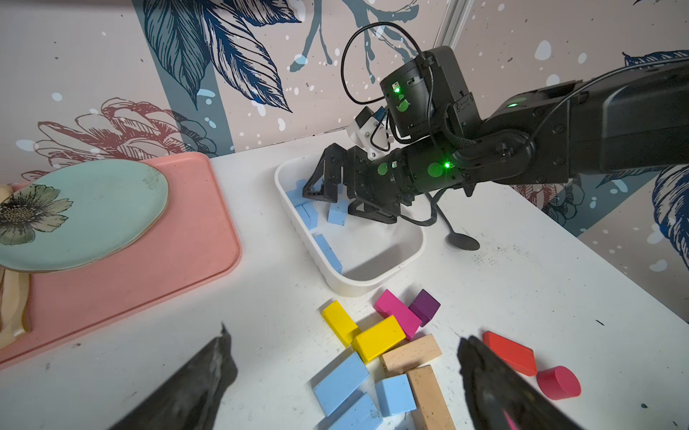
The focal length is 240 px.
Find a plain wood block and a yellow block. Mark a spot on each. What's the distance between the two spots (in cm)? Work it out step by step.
Plain wood block: at (420, 351), depth ~ 29.9 cm
Yellow block: at (384, 335), depth ~ 29.2 cm
Offset in the image plane ~ 5.1 cm
Depth offset = 29.9 - 29.2 = 0.7 cm
Total distance = sqrt(offset in the image plane**2 + depth offset**2) = sqrt(5.1**2 + 0.7**2) = 5.1 cm
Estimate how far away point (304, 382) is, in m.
0.274
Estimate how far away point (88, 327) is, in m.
0.273
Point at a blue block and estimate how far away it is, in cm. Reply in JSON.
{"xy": [350, 373], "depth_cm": 27.2}
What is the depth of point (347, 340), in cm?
29.7
